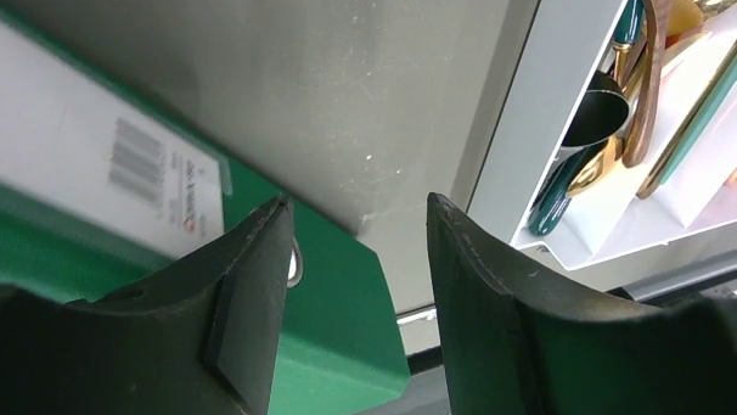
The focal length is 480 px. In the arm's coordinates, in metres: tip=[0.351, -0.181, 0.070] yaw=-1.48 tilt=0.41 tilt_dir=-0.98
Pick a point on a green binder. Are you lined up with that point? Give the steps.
Green binder: at (51, 132)
Where the gripper would land: (308, 112)
Offset right in the picture ≈ -0.072 m
Offset up in the picture ≈ 0.043 m (measured parallel to the ground, though from here the point appears below the landing spot)
Picture right, in the arm's axes = (cos(yaw), sin(yaw)) = (cos(-1.48), sin(-1.48)) = (0.091, -0.996)
Picture up, in the arm's axes = (-sin(yaw), cos(yaw)) = (0.996, 0.091)
Move = offset right × picture right + offset up × picture up = -0.072 × (0.091, -0.996) + 0.043 × (0.996, 0.091) = (0.036, 0.076) m
Goal = tip + move = (0.351, -0.181) + (0.036, 0.076) = (0.387, -0.105) m
Length of the move = √(0.036² + 0.076²) = 0.084 m
Lined up (within 0.02 m)? 0.084 ≥ 0.02, so no
